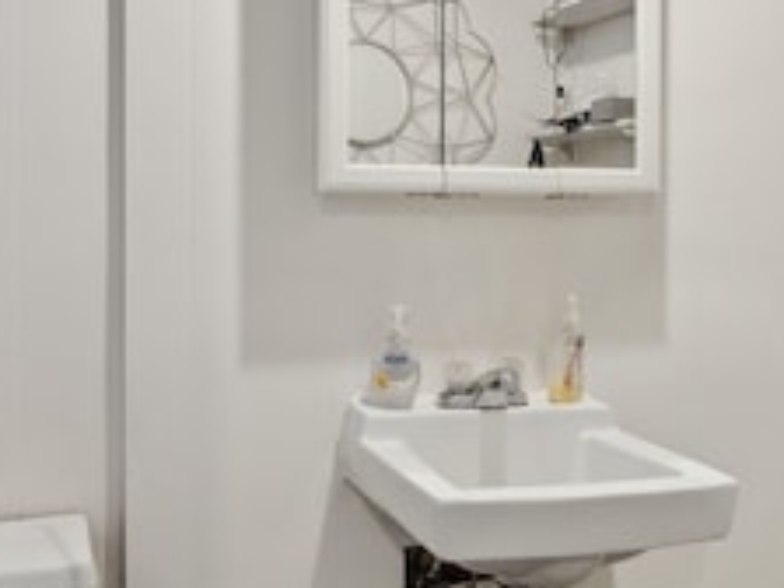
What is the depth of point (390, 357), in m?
1.734
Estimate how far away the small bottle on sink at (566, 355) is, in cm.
184.5
